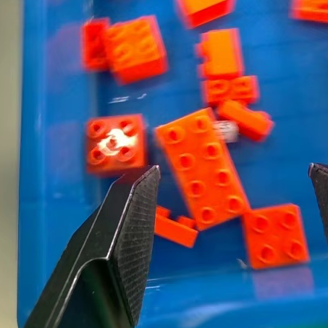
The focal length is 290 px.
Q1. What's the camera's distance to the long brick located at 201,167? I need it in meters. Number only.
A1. 0.150

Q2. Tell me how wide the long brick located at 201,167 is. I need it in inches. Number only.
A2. 1.2

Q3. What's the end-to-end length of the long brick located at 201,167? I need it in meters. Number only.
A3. 0.059

